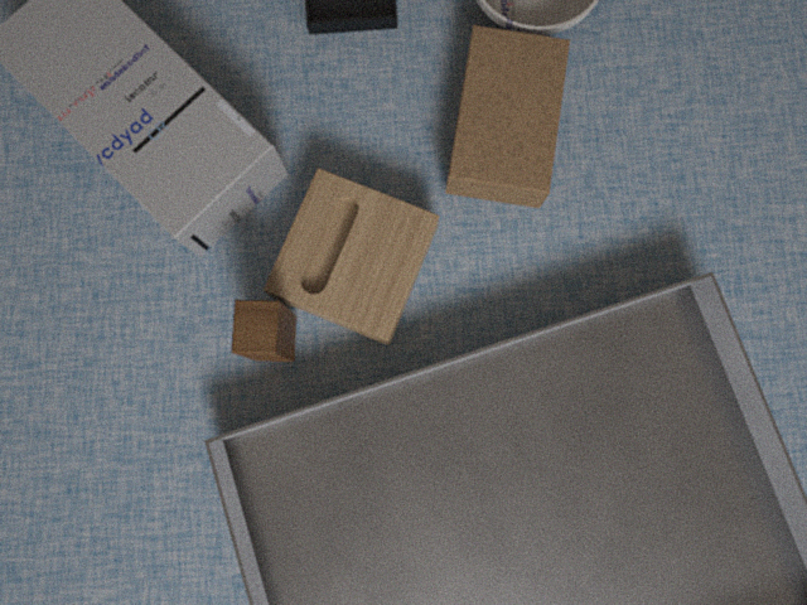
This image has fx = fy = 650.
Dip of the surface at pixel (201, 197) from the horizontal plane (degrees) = 0
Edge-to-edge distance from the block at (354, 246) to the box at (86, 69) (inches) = 0.9
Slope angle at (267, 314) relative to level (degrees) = 0
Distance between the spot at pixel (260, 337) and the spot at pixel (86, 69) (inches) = 7.4
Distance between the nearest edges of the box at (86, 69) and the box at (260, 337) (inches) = 2.0
